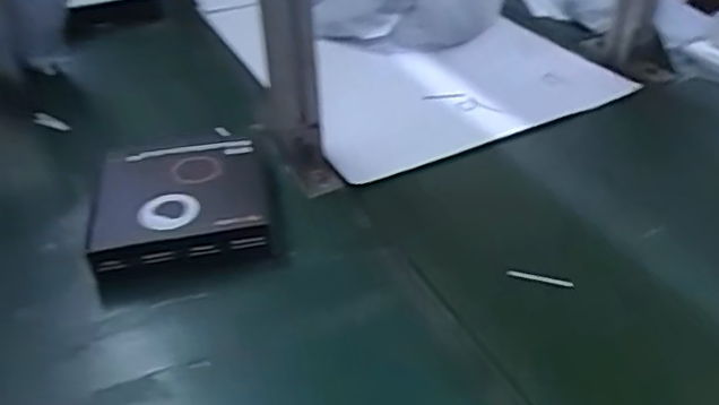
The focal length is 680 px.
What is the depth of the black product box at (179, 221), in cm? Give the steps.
Edges: (90, 214), (273, 214)
Actual size: about 16.7 cm
Size in pixels = 273 - 90 = 183 px
Depth = focal length * actual size / size in pixels = 680 * 16.7 / 183 = 62.1 cm
